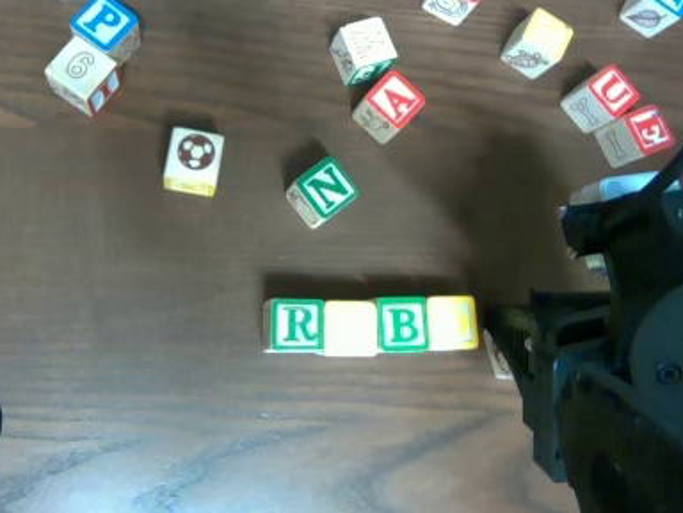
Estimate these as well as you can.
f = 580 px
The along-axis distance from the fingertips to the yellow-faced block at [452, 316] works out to 7.7 inches.
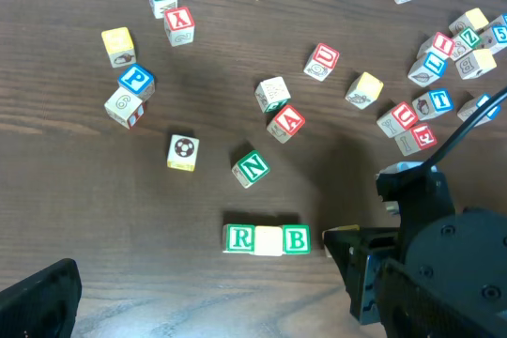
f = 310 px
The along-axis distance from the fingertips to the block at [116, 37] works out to 12.1 inches.
